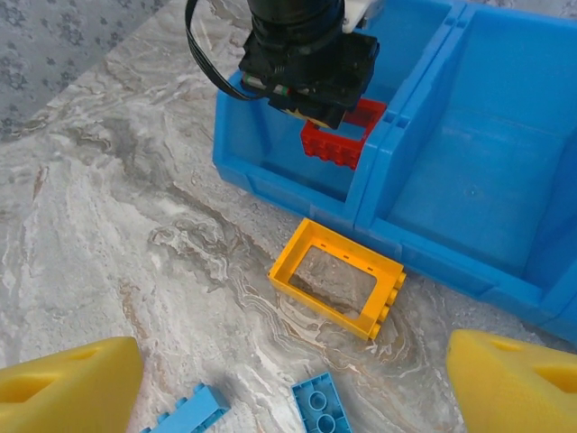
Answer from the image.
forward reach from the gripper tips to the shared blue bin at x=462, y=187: 263 mm
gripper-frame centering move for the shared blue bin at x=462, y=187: right 174 mm and down 52 mm
